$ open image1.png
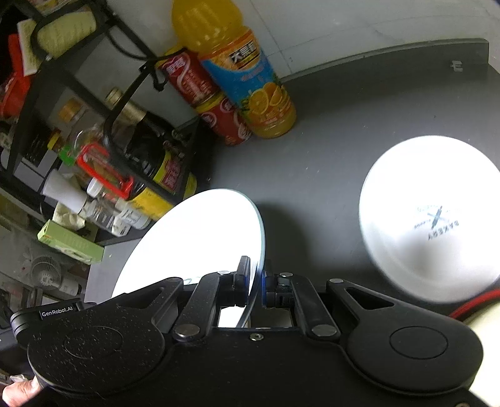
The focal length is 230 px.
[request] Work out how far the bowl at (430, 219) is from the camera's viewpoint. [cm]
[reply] About 17.6 centimeters
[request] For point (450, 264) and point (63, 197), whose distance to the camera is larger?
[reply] Point (63, 197)
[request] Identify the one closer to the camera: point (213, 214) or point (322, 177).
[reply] Point (213, 214)
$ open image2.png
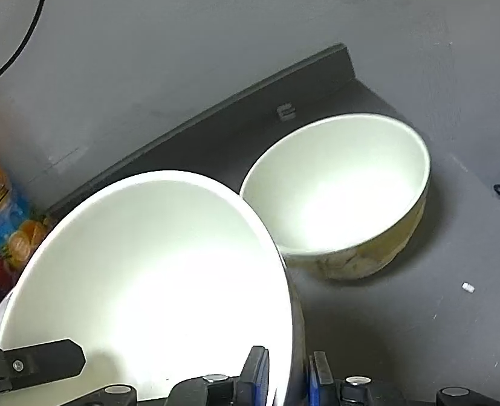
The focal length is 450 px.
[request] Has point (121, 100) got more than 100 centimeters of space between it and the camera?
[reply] No
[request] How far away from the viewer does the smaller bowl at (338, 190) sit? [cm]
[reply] About 38.5 centimeters
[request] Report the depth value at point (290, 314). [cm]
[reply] About 11.5 centimeters
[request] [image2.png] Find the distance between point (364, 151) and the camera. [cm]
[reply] About 36.8 centimeters
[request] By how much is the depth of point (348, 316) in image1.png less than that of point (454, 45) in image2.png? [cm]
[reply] 50.6 centimeters
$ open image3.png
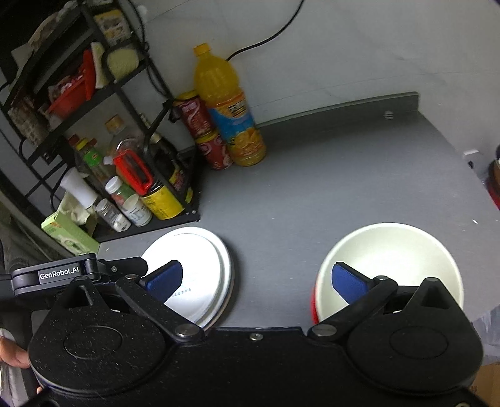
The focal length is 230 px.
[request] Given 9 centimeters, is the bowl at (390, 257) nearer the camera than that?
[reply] No
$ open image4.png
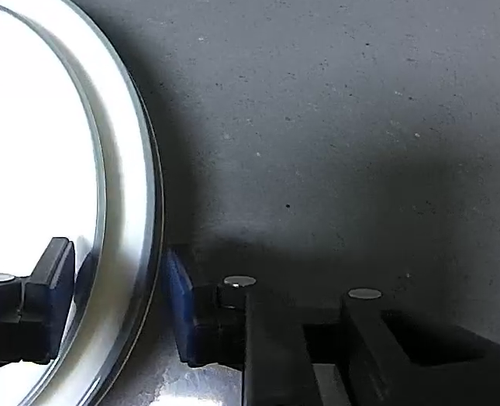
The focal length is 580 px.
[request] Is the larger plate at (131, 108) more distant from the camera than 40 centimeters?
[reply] No
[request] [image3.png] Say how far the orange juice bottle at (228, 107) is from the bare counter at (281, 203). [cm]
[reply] About 20.1 centimeters
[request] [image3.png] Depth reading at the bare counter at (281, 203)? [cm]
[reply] About 40.7 centimeters
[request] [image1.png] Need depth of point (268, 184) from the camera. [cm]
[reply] About 30.6 centimeters
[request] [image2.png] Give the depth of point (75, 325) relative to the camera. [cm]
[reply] About 18.3 centimeters
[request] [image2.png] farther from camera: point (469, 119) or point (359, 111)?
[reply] Point (469, 119)
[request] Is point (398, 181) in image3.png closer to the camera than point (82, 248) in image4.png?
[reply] No
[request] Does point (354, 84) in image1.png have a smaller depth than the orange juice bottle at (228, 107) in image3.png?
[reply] Yes
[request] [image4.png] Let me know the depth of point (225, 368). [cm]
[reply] About 18.4 centimeters
